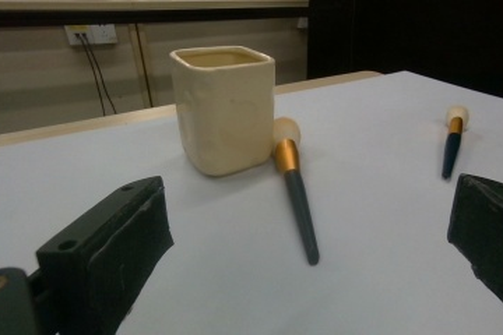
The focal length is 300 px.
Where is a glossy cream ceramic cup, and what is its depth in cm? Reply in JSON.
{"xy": [222, 76], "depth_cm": 24.8}
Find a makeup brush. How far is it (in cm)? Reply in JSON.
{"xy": [287, 133], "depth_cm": 32.9}
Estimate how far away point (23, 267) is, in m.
0.205
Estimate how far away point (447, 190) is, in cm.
30.1
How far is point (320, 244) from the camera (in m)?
0.234
